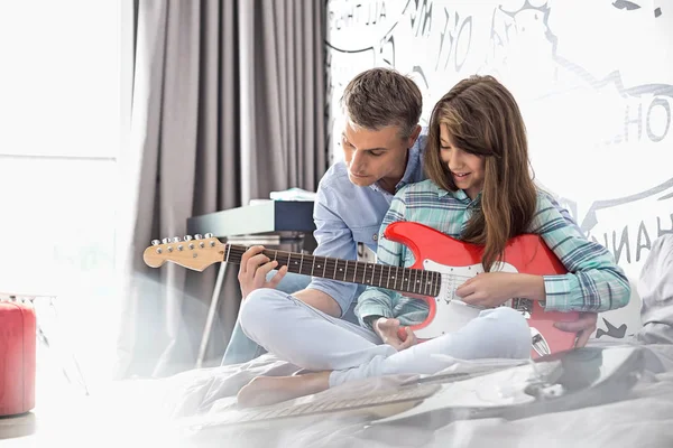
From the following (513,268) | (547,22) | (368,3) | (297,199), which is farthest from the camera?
(368,3)

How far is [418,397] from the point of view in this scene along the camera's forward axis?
2.31 ft

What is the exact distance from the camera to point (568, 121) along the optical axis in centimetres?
162

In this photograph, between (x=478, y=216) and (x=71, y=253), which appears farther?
(x=71, y=253)

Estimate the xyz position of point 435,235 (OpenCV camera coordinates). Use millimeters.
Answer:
(165, 20, 1271)

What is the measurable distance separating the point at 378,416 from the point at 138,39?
2236 millimetres

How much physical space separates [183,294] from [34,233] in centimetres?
56

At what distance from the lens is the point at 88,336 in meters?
2.70

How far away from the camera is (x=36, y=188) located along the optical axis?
2648 mm

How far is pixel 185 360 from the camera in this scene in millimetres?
2596

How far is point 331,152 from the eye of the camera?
280cm

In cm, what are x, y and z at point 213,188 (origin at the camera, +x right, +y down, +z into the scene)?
(-43, -12, 268)

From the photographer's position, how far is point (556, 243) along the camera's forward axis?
124 centimetres

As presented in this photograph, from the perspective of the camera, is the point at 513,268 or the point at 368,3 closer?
the point at 513,268

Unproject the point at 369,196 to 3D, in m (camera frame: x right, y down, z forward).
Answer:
(0.06, -0.05, 1.46)

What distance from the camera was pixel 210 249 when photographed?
1.31 m

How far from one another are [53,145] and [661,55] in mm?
2022

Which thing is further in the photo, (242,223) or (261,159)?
(261,159)

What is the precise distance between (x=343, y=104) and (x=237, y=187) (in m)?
1.44

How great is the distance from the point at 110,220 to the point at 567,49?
1758 millimetres

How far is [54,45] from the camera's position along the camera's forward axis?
2688 mm

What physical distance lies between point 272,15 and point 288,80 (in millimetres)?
238

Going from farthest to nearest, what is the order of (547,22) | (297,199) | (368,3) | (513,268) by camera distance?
1. (368,3)
2. (297,199)
3. (547,22)
4. (513,268)
